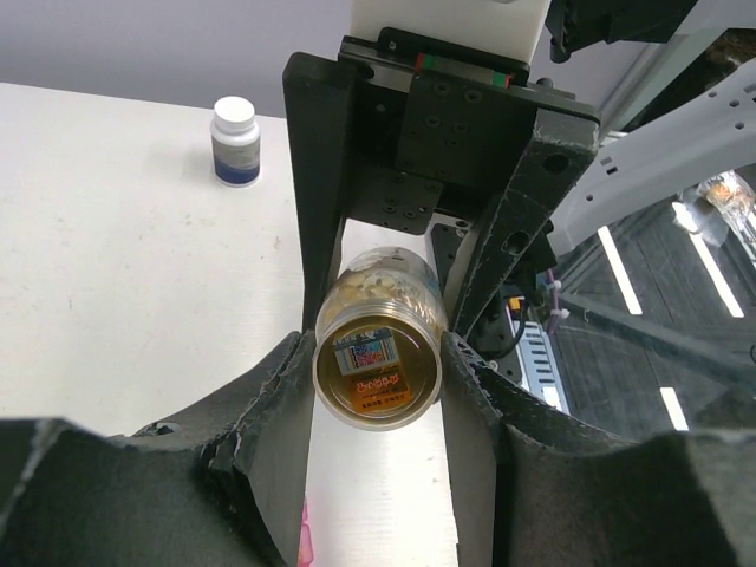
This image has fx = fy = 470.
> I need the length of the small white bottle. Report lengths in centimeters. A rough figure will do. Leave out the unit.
9
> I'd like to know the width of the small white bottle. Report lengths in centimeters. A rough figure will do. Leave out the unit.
5
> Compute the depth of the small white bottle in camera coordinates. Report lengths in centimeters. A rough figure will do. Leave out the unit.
47
